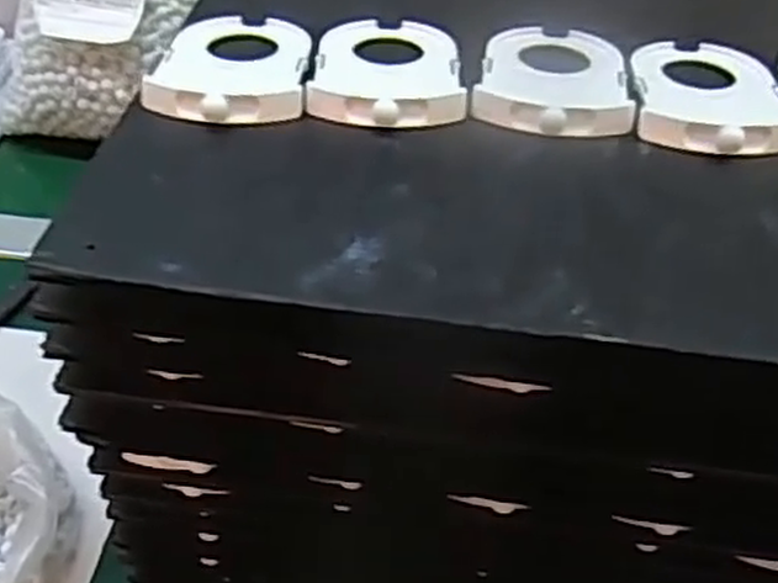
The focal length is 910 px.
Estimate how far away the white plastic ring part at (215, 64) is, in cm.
35.6
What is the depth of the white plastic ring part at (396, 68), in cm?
35.8
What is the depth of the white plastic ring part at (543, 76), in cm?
35.6
